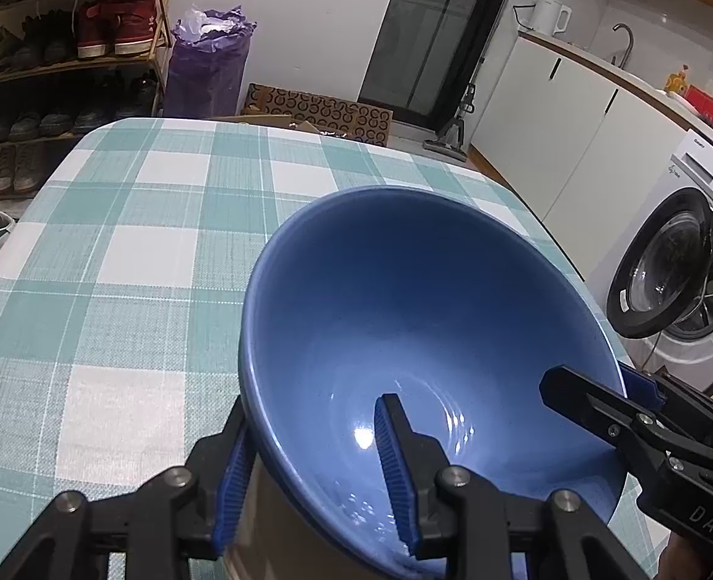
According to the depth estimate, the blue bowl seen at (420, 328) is 20 centimeters from the camera.
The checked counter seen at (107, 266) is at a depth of 25 centimeters.
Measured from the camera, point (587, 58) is 121 centimeters away.
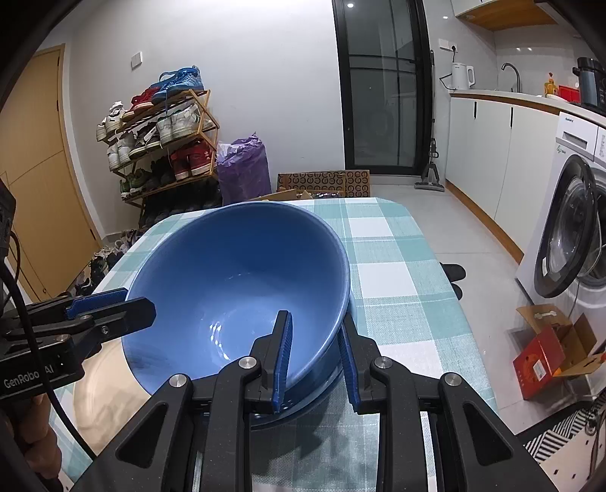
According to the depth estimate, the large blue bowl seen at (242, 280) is 21 centimeters from the camera.
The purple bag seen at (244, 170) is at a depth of 91 centimeters.
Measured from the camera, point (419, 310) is 27 centimeters away.
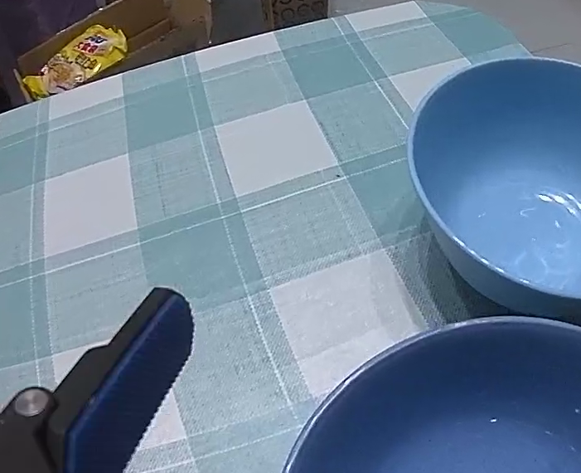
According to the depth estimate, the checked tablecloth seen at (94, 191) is 37 centimeters from the camera.
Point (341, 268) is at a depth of 31 centimeters.
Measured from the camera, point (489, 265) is 20 centimeters away.
